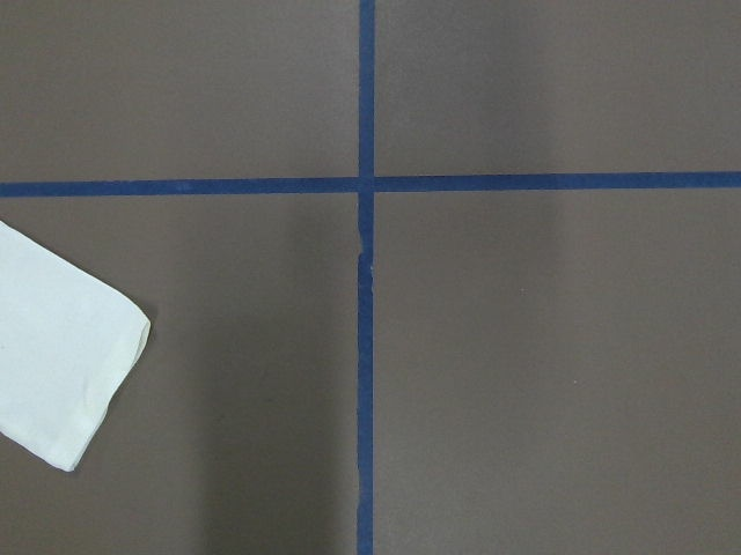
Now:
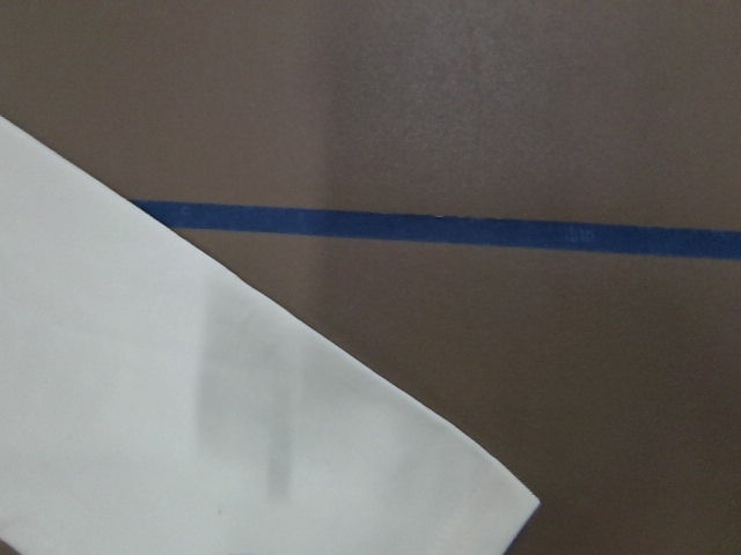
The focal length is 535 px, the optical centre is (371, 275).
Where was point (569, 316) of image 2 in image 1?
[178, 230]
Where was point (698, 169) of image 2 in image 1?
[239, 147]
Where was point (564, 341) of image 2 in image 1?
[177, 243]
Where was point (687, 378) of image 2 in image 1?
[234, 256]
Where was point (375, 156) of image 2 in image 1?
[73, 151]
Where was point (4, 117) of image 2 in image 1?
out of view
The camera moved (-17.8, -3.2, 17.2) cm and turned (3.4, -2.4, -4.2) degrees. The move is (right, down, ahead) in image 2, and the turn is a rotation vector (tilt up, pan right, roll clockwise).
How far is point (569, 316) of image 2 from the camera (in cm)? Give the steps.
In image 1: (178, 230)
Lens distortion: small
Without the rotation = (178, 230) rotated by (-3.4, 2.4, 4.2) degrees = (206, 249)
Parallax in x = 206 − 569 = -363 px
Pixels from centre = 206 − 371 = -165 px
Depth = (focal length × move right − pixels from centre × move ahead) ÷ parallax = (535 × (-17.8) − (-165) × 17.2) ÷ (-363) = (-9523 − (-2838)) ÷ (-363) = -6685 ÷ (-363) = 18.4 cm
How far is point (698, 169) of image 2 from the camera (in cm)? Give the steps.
In image 1: (239, 147)
Lens distortion: small
Without the rotation = (239, 147) rotated by (-3.4, 2.4, 4.2) degrees = (272, 173)
Parallax in x = 272 − 698 = -426 px
Pixels from centre = 272 − 371 = -99 px
Depth = (focal length × move right − pixels from centre × move ahead) ÷ parallax = (535 × (-17.8) − (-99) × 17.2) ÷ (-426) = (-9523 − (-1702.8)) ÷ (-426) = -7820.2 ÷ (-426) = 18.4 cm
